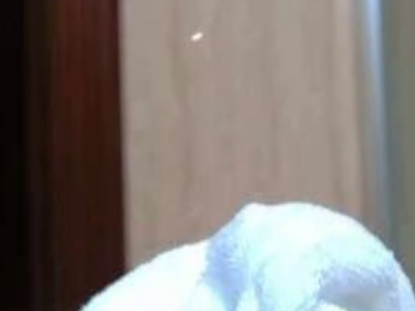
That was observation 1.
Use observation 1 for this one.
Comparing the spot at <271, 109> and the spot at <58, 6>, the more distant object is the spot at <271, 109>.
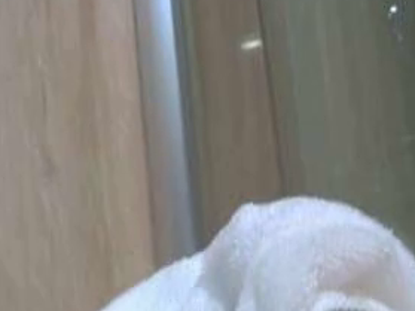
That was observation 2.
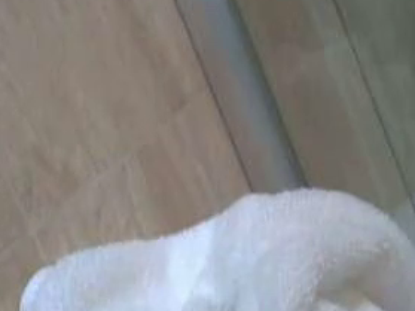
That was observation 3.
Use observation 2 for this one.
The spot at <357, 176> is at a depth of 1.246 m.
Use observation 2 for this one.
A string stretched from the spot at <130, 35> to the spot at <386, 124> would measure 0.913 m.
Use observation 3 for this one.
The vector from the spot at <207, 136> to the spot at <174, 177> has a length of 0.076 m.
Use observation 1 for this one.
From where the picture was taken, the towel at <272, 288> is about 0.193 m away.
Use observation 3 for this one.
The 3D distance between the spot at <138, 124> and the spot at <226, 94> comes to 0.143 m.
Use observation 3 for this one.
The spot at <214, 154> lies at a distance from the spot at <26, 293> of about 0.227 m.
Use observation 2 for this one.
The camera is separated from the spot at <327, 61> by 1.307 m.
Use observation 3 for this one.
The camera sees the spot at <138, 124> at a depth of 0.325 m.
